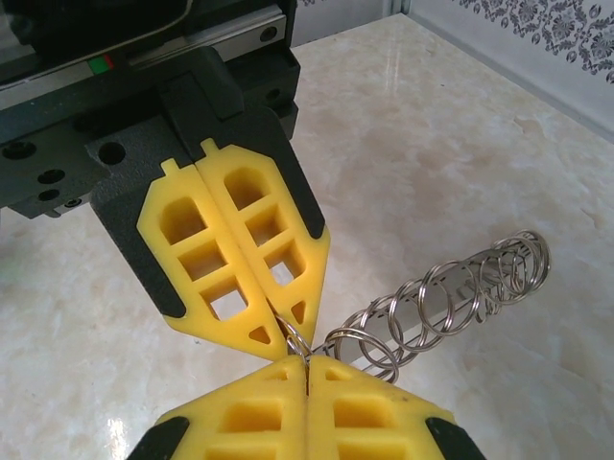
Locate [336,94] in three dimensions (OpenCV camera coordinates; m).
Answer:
(0.043, -0.208, 0.560)

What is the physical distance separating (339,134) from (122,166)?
436 millimetres

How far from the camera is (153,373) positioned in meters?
0.329

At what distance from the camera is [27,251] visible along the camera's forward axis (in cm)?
42.4

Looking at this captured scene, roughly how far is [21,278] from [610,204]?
25.06 inches

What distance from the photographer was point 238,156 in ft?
0.327

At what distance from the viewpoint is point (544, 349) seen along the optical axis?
1.033 feet

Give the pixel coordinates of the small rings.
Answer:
(451, 292)

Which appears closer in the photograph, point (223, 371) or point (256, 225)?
point (256, 225)

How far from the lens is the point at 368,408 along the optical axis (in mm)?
71

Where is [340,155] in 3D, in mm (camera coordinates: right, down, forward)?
(42, -99, 478)

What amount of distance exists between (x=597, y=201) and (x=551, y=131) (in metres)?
0.119

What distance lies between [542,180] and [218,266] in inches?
17.22

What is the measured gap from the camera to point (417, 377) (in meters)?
0.310

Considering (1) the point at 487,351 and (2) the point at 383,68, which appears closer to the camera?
(1) the point at 487,351

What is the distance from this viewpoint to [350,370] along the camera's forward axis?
0.081m

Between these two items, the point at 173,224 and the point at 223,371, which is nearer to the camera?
the point at 173,224

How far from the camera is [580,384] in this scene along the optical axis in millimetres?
297
